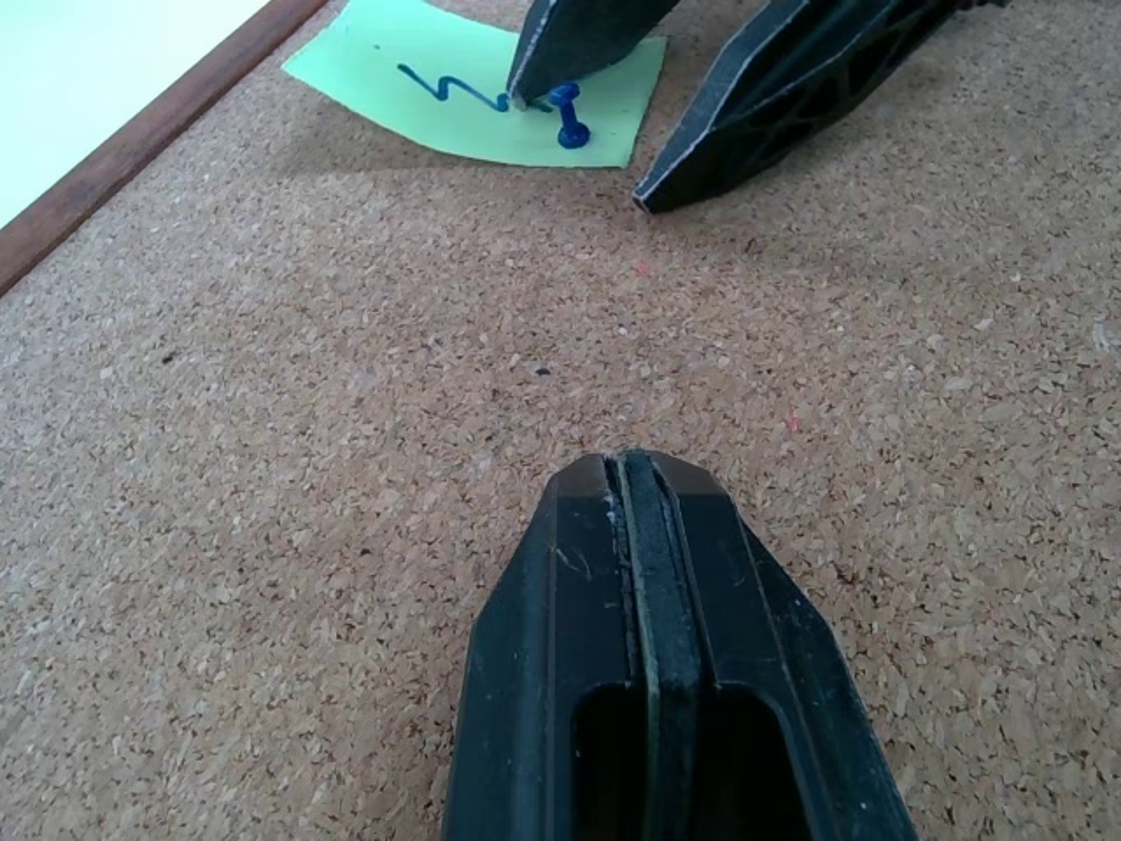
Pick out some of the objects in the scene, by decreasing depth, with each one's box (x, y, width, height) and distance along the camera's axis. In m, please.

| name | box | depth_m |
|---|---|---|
| green sticky note | [286, 0, 380, 166] | 0.170 |
| blue push pin | [548, 82, 42, 67] | 0.155 |

